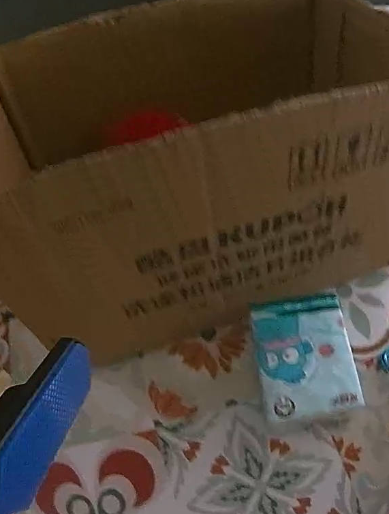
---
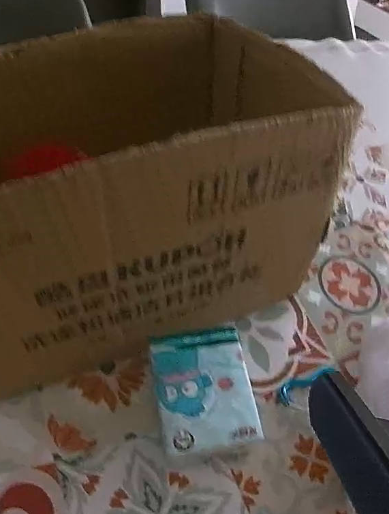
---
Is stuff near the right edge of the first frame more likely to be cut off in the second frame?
No.

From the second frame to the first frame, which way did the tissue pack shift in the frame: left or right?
Right.

